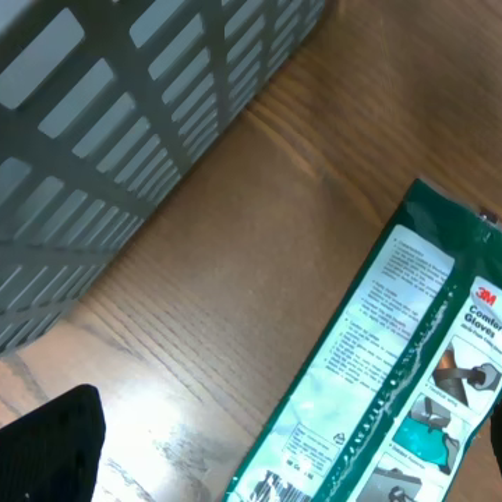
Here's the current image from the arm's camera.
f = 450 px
Q: What's the along-axis gap between the gripper tips and the grey basket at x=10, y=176 (inches)?
A: 2.0 inches
Q: If the end effector should aim straight at the grey basket, what in-plane move is needed (inches)?
A: 3.1 inches left / 1.4 inches up
